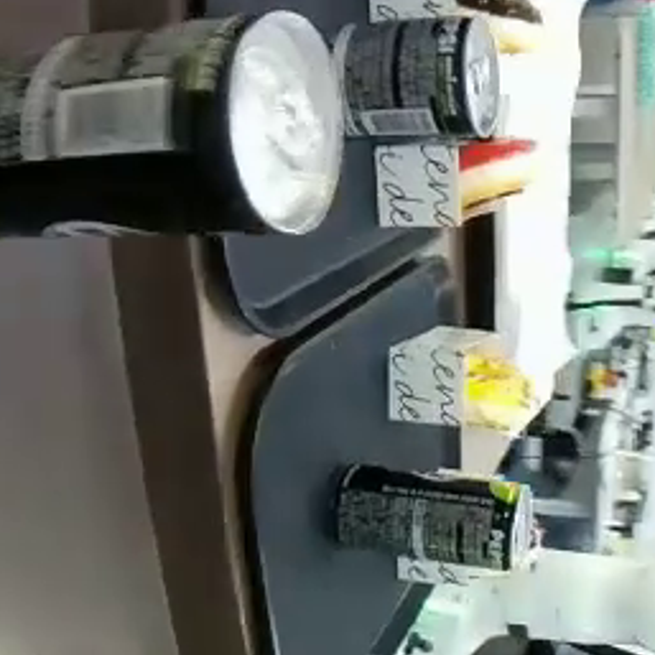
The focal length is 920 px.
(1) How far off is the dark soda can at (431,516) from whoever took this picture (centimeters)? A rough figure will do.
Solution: I'd say 52 centimeters.
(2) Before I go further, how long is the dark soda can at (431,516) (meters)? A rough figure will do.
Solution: close to 0.12 meters
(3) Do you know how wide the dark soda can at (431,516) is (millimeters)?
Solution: It measures about 49 millimeters.
